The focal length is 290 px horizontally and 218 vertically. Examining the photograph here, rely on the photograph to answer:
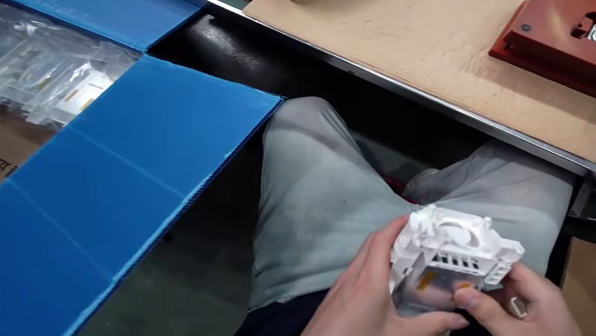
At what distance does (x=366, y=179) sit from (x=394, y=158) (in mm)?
545

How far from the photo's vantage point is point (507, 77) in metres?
0.276

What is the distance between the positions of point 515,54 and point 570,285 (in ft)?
1.740

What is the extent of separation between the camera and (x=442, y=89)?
0.295 metres

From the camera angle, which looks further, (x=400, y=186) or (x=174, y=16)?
(x=400, y=186)

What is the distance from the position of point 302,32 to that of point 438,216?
0.305 m

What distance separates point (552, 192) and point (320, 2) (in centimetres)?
46.9

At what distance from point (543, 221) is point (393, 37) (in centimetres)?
39.4

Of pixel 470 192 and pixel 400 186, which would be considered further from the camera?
pixel 400 186

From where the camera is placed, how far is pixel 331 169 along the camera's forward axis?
1.489ft

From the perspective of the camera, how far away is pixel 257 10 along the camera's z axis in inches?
13.43

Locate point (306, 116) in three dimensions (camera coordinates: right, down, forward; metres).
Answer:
(0.011, -0.112, 0.509)

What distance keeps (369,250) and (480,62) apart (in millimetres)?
293

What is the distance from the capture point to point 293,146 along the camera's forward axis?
0.481 meters

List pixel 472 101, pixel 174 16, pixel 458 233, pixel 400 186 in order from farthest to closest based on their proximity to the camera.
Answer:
1. pixel 400 186
2. pixel 174 16
3. pixel 472 101
4. pixel 458 233

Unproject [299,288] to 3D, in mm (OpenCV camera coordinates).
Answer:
(10, 178, 404)

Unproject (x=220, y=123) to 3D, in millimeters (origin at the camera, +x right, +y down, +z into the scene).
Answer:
(-68, -56, 305)

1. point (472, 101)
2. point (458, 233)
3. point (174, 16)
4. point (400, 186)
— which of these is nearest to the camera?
point (458, 233)

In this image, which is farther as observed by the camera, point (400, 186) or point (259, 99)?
point (400, 186)

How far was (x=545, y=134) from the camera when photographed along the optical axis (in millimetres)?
265

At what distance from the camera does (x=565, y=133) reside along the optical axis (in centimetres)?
26.0

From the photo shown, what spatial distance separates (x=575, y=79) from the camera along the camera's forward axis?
239 millimetres

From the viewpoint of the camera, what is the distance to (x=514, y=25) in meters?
0.221
